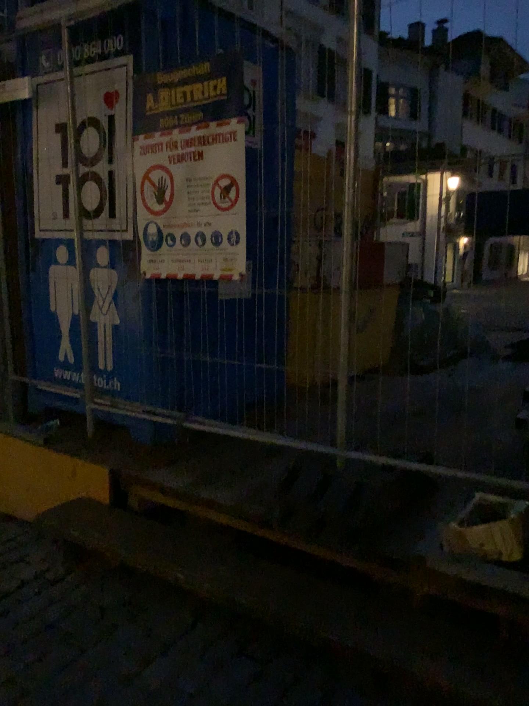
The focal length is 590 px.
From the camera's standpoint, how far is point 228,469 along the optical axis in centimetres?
275

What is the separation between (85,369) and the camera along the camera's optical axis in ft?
10.3

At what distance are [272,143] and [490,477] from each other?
85.3 inches

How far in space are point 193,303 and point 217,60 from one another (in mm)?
1024

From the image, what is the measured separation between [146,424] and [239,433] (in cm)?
79

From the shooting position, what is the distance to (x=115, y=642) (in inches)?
85.3

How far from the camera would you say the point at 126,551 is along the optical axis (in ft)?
7.89

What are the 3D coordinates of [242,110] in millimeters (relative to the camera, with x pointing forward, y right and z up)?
(2250, -80, 901)

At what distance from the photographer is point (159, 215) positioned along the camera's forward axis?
2547mm

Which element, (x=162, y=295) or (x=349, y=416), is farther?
(x=162, y=295)

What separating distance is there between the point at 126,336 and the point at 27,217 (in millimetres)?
1069

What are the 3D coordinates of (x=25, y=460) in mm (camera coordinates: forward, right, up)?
(3305, -1345, -649)

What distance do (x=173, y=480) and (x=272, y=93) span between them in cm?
210

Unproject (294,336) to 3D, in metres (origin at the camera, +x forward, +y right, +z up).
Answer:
(2.24, 0.12, 0.03)

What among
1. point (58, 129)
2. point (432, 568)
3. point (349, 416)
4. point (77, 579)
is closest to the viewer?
point (432, 568)

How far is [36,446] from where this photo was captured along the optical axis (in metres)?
3.19

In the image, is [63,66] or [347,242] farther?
[63,66]

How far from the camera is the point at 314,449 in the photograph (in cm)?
221

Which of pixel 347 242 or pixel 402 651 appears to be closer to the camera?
pixel 402 651

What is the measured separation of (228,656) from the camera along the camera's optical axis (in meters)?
2.04

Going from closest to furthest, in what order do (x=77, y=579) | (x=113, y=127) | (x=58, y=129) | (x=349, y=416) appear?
(x=349, y=416), (x=77, y=579), (x=113, y=127), (x=58, y=129)

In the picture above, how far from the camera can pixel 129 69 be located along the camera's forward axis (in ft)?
8.68

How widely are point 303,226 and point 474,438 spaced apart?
1.60m
